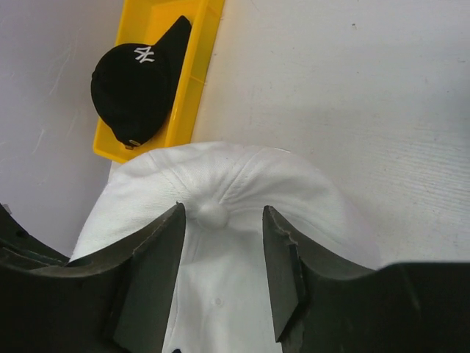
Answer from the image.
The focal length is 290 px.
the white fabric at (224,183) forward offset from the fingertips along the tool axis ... 1.6 cm
